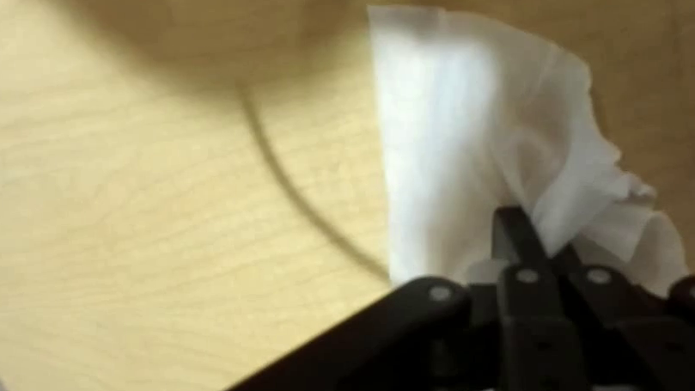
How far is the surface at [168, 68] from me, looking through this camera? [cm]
23.7
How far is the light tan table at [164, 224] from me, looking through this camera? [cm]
28.4
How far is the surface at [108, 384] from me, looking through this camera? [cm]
38.9
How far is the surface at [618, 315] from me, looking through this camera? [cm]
10.8
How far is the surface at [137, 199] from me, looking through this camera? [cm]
28.7
